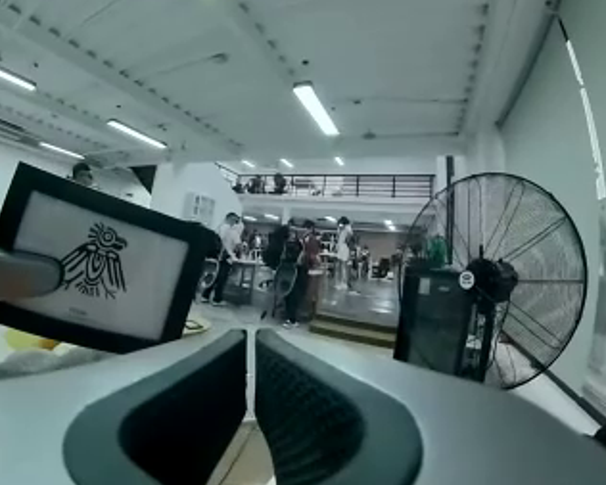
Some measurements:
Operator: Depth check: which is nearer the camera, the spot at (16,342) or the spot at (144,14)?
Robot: The spot at (16,342).
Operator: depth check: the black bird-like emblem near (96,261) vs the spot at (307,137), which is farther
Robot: The spot at (307,137).
